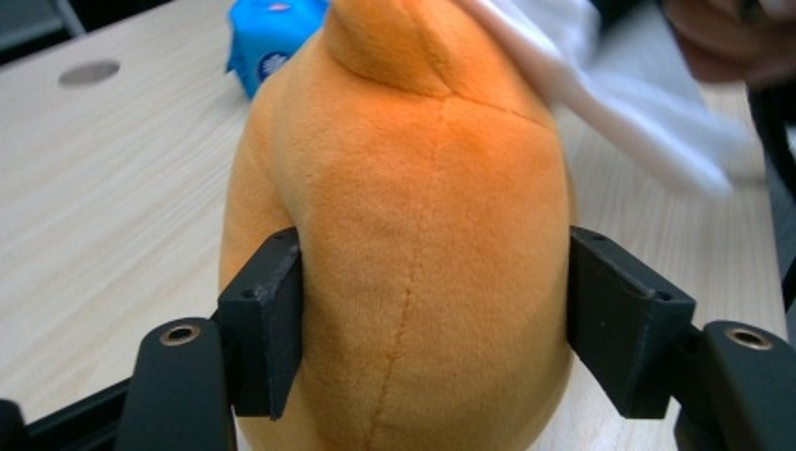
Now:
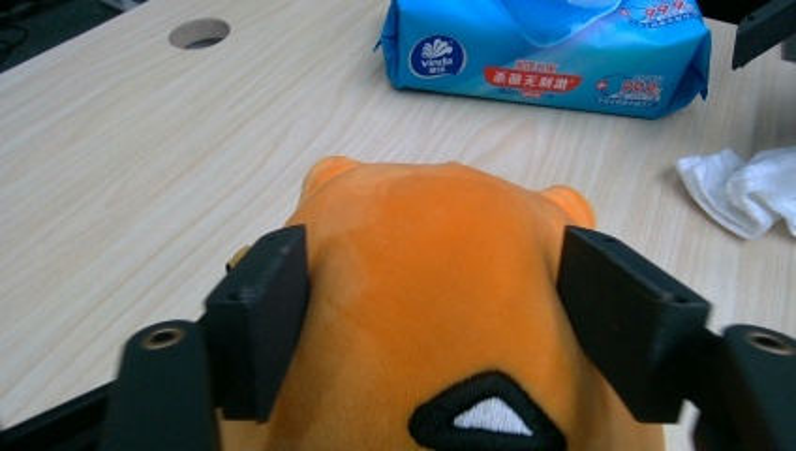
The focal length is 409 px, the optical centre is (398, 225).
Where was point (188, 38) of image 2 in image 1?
[83, 77]
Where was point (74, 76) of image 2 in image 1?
out of view
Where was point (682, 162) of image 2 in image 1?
hidden
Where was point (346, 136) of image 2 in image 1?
[197, 148]
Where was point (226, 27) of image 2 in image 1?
[118, 66]
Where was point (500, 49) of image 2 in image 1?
hidden
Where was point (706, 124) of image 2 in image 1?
hidden
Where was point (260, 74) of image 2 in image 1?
[135, 102]
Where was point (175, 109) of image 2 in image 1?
[43, 135]
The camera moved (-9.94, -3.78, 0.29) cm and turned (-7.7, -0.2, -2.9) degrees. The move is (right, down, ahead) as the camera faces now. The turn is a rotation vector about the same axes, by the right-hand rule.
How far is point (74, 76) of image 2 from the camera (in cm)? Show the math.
In image 1: out of view, so can't triangulate
Depth by eye ≈ 30.7 cm
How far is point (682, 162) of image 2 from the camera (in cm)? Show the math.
In image 1: hidden, so can't triangulate
Depth by eye ≈ 22.9 cm
